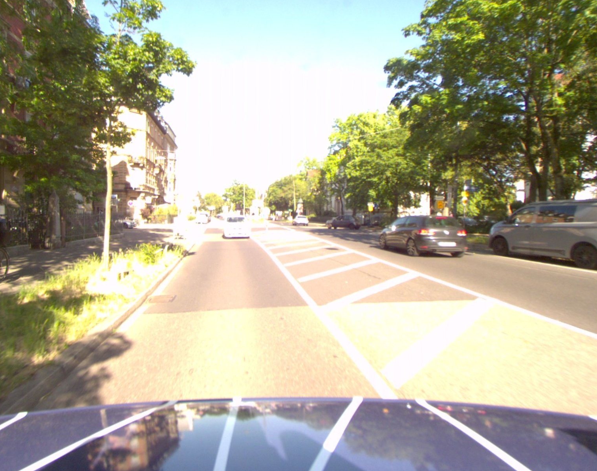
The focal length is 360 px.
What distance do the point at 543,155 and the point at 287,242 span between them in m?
18.9

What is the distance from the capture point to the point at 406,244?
13574mm

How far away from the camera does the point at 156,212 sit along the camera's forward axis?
45.6m

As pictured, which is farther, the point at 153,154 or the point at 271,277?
the point at 153,154

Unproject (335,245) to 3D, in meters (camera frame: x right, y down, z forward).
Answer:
(1.45, 0.44, 16.84)

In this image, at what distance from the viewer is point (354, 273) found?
949cm

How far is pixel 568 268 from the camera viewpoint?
11519 mm

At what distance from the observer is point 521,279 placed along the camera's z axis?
30.4ft

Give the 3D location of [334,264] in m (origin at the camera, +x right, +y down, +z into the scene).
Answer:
(0.91, 0.85, 11.08)

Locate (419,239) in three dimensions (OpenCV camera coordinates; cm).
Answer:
(387, 11, 1294)

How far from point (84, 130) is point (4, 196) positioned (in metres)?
13.5

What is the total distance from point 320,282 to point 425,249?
17.9 feet

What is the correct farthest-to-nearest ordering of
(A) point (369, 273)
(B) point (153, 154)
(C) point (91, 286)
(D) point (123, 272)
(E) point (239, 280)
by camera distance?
(B) point (153, 154) > (A) point (369, 273) > (E) point (239, 280) > (D) point (123, 272) > (C) point (91, 286)

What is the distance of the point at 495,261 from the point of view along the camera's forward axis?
41.5 ft

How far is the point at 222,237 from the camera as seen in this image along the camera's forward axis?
78.4ft

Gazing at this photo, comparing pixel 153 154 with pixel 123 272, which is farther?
pixel 153 154

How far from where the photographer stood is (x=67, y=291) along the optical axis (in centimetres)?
586

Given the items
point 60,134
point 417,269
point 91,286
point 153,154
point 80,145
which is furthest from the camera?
point 153,154

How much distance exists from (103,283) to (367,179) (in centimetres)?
3653

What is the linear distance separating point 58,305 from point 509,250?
14626 millimetres

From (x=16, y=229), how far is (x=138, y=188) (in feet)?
120

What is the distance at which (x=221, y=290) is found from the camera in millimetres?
7758

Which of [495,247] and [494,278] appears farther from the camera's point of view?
[495,247]
